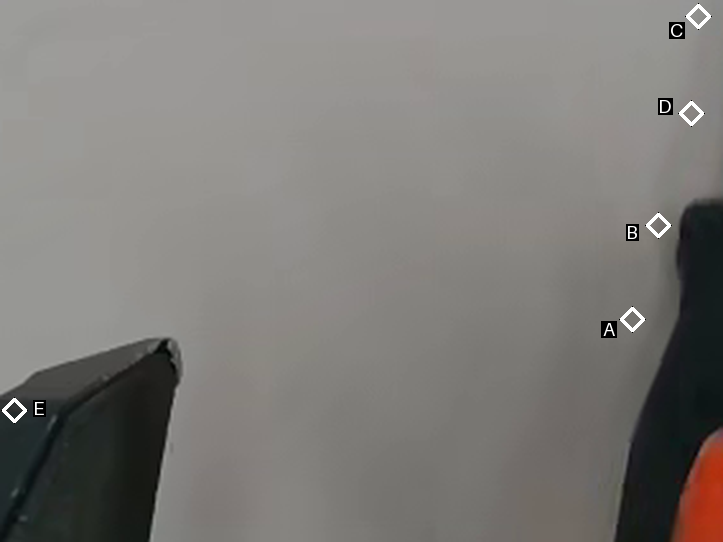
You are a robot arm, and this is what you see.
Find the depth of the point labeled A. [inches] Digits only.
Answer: 5.9
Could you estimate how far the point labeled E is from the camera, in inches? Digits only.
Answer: 3.0
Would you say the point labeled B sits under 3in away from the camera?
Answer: no
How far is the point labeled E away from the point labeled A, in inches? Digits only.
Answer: 3.9
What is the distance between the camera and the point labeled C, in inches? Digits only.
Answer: 6.8
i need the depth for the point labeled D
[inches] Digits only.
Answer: 6.4
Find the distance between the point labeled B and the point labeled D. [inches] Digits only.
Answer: 0.9
